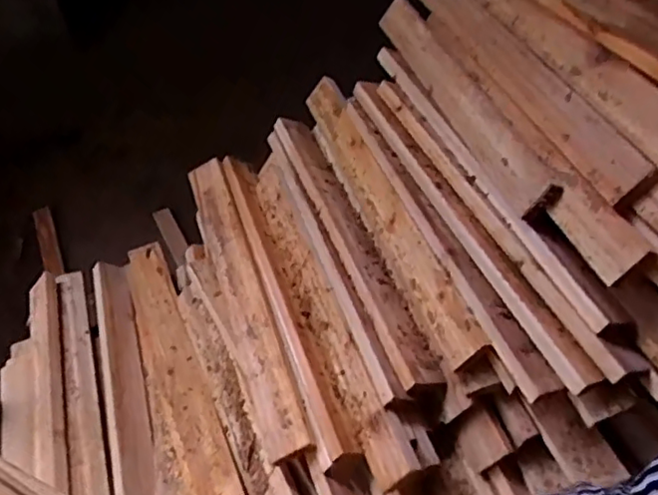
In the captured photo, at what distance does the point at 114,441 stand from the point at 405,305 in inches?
16.38

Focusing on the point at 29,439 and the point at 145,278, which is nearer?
the point at 29,439

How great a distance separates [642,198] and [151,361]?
26.28 inches

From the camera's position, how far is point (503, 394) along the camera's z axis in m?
0.688

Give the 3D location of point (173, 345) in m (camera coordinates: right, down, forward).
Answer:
(-0.217, 0.138, 0.897)

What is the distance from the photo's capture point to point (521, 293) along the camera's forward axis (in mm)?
672

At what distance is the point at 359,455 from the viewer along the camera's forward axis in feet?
2.301

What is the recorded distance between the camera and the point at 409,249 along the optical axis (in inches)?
29.79

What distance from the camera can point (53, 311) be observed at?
102.1 centimetres

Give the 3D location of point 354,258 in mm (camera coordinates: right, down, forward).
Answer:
(33, 15, 819)

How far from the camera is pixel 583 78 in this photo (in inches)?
26.42

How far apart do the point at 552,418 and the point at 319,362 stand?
0.268 metres

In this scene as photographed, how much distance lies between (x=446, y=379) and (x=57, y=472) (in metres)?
0.510

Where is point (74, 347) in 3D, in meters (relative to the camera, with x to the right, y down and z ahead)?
(-0.392, 0.154, 0.985)

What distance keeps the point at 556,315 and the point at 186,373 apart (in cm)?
48.2

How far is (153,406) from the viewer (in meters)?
0.879

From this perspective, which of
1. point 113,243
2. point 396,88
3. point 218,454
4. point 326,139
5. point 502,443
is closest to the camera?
point 502,443

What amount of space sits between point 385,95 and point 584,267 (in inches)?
14.40

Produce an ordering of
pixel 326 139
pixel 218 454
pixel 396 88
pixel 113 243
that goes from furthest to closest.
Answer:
pixel 113 243 → pixel 326 139 → pixel 396 88 → pixel 218 454

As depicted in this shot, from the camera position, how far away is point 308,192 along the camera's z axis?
895 mm

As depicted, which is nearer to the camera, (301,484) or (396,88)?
(301,484)

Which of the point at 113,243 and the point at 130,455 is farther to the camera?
the point at 113,243

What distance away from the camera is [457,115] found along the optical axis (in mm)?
792
